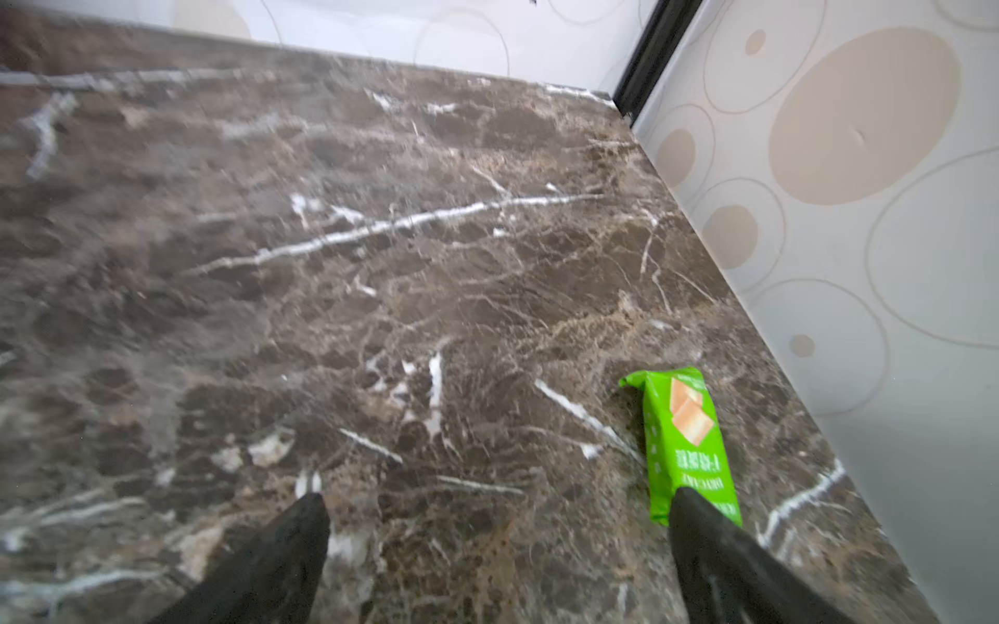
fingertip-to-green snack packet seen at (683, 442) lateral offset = Right 8.6 centimetres.
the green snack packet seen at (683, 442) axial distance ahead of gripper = 5.9 centimetres.
